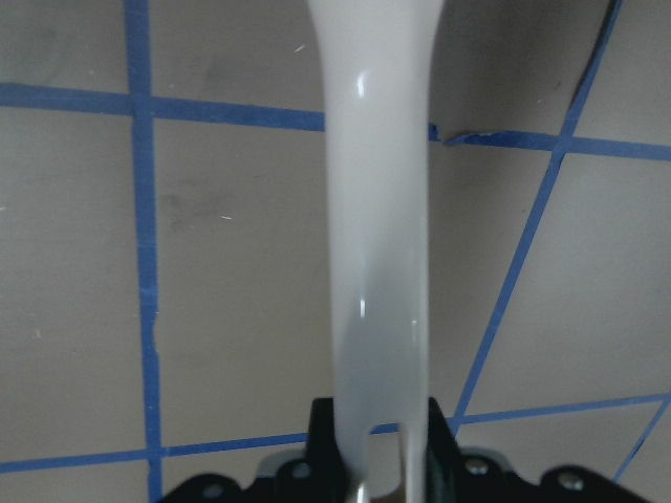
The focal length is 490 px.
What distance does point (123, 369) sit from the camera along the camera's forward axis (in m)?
0.296

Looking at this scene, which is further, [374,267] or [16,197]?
[16,197]

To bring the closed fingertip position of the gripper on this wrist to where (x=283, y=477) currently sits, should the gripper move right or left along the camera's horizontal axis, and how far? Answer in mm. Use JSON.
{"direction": "left", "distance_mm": 24}

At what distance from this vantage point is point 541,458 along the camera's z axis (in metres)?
0.469

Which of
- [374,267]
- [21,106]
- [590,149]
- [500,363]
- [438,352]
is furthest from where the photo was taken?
[500,363]

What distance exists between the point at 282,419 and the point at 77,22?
0.897 ft

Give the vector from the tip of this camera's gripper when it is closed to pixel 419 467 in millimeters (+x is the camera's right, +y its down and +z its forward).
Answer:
(8, -4, -40)

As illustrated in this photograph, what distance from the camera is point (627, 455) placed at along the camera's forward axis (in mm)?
510

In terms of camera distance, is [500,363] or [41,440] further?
[500,363]

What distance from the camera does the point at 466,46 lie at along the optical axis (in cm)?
24.9

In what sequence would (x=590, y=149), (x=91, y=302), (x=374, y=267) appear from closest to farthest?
(x=374, y=267)
(x=91, y=302)
(x=590, y=149)

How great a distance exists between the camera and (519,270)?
1.108 feet

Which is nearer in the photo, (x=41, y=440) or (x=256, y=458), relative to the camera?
(x=41, y=440)

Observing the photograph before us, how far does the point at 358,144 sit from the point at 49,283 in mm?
224

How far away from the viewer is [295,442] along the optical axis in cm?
36.9

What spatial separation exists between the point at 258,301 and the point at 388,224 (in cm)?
20.5

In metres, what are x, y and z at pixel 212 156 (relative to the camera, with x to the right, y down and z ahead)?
(-0.063, -0.049, 0.245)

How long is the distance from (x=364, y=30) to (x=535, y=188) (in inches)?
9.45

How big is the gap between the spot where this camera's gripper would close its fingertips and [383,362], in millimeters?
61

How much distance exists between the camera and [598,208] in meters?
0.326

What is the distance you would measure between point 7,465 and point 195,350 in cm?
14.5

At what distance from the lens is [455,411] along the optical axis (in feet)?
1.310

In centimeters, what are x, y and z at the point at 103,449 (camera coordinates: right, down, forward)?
(-15.6, 13.1, 32.3)

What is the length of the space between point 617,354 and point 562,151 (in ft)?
0.713

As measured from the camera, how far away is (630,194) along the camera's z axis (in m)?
0.328

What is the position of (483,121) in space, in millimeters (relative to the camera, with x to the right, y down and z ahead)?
(82, -74, 273)

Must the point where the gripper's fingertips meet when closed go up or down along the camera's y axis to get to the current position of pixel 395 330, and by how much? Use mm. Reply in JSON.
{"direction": "up", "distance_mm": 41}
